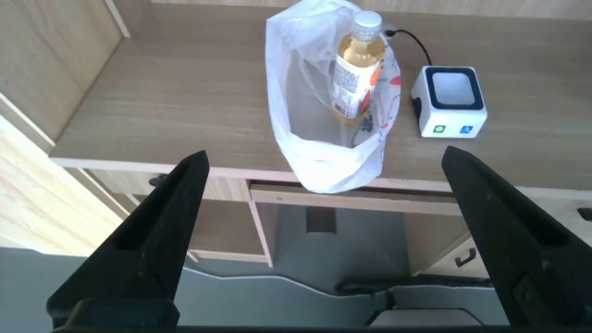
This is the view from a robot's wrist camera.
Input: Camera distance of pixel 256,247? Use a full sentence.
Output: Looking through the camera, pixel 256,247 is about 103.5 centimeters away.
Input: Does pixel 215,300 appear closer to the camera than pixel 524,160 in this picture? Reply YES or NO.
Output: NO
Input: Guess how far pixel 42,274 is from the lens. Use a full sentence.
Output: The range from the camera to pixel 42,274 is 112.3 centimeters.
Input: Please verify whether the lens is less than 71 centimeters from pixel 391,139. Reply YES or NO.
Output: YES
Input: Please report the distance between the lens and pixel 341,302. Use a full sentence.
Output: Judging by eye, pixel 341,302 is 105.4 centimeters from the camera.
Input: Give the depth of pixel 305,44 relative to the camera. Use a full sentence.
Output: The scene depth at pixel 305,44 is 59.2 centimeters.
